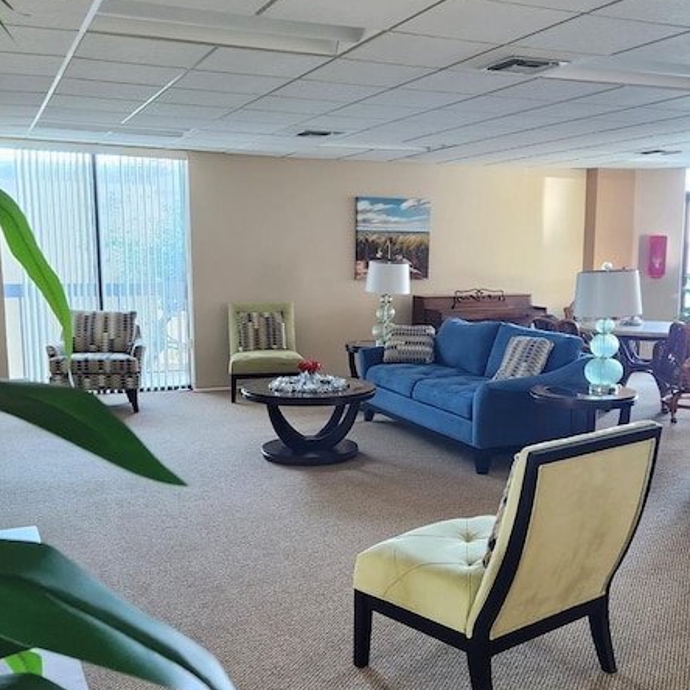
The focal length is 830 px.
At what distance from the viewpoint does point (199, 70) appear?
15.3 ft

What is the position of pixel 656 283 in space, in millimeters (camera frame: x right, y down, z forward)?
(3944, -775, 10400)

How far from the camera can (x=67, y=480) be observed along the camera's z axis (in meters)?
5.36

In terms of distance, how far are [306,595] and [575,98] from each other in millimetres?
3627

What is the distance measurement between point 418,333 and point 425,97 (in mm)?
2527

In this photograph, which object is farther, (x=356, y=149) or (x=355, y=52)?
(x=356, y=149)

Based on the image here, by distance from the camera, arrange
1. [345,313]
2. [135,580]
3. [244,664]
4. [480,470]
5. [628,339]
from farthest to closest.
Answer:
[345,313] > [628,339] > [480,470] > [135,580] > [244,664]

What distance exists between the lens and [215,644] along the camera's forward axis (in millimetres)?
3129

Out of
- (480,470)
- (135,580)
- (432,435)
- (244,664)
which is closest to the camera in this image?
(244,664)

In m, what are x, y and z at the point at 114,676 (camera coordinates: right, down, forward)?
(-0.83, 1.19, 2.96)

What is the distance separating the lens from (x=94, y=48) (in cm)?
419

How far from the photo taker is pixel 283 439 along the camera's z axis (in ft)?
19.3

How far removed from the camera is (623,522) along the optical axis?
2713mm

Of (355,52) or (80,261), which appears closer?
(355,52)

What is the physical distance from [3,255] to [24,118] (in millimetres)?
2117

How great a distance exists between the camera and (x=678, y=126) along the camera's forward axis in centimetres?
656

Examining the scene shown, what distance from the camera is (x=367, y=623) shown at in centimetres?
290

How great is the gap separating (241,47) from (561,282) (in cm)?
709

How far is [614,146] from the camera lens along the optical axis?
787 centimetres

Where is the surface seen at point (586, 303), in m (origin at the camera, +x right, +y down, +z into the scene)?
(1.54, -0.26, 5.25)

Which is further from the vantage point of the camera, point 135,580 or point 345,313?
point 345,313

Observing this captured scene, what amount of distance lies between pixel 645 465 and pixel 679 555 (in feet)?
5.33

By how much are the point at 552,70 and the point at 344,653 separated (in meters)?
3.30
